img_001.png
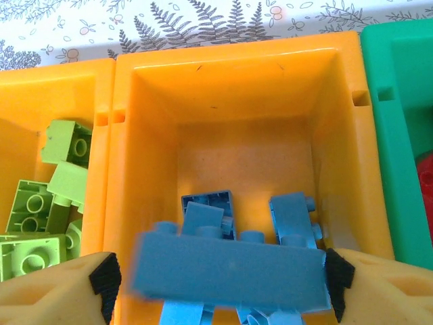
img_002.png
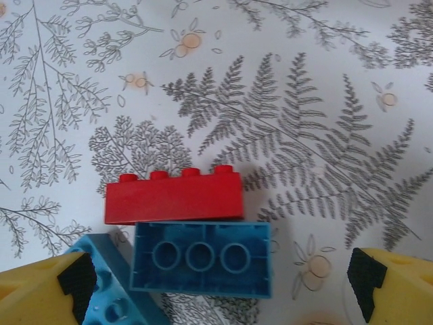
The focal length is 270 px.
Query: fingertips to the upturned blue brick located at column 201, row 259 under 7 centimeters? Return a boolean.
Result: True
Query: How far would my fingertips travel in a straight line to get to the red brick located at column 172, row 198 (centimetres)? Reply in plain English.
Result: I'd put it at 4.1 centimeters.
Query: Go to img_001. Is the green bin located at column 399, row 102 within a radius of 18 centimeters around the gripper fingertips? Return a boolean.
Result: True
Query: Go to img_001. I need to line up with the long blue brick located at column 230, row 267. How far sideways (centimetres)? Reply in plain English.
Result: For the long blue brick located at column 230, row 267: 0.3 centimeters right.
